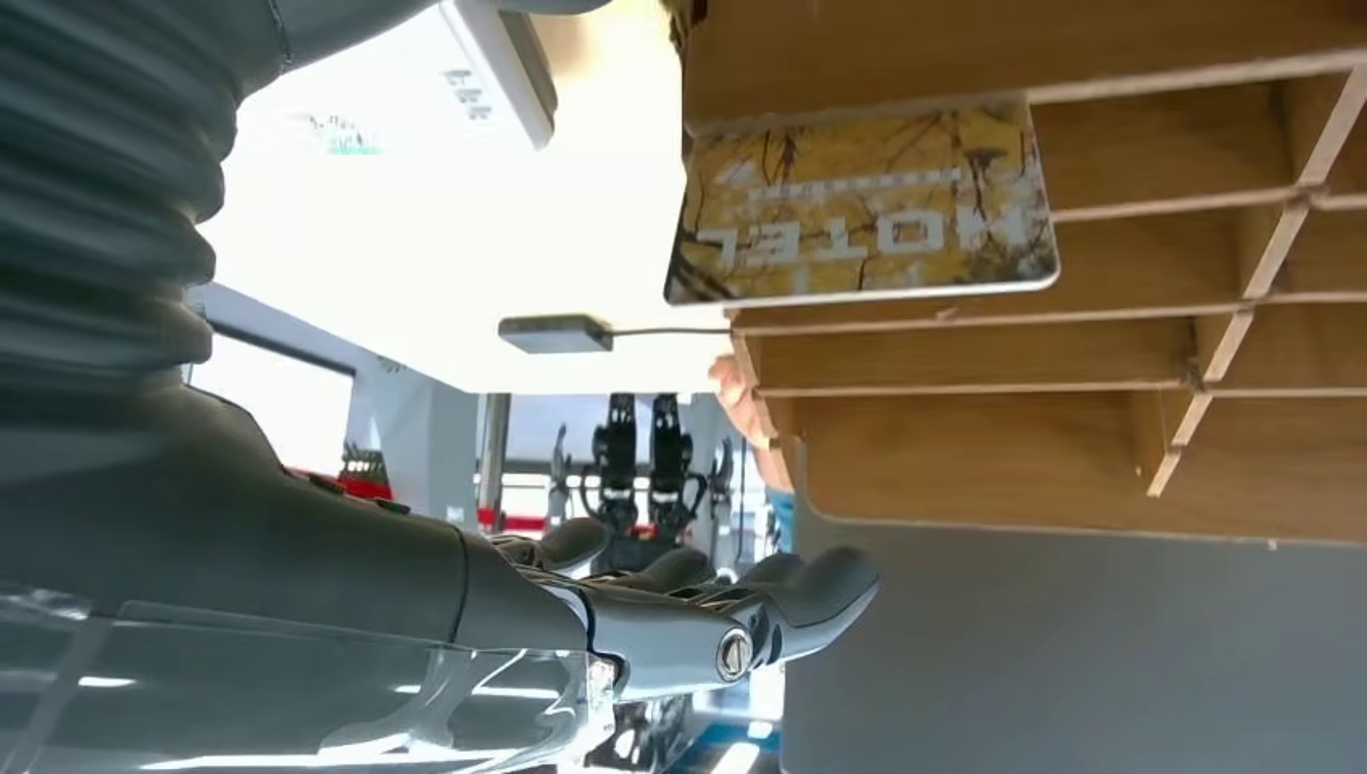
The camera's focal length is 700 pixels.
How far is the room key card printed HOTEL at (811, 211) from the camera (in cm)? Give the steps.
Actual size ~ 5.7 cm
Endpoints: (680, 222), (1045, 194)
Size in pixels = sqrt((1045 - 680)**2 + (222 - 194)**2) = 366 px
Depth = focal length * actual size / size in pixels = 700 * 5.7 / 366 = 10.9 cm
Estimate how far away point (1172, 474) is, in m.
0.20
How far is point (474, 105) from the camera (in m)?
0.21
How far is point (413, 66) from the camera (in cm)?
19.7
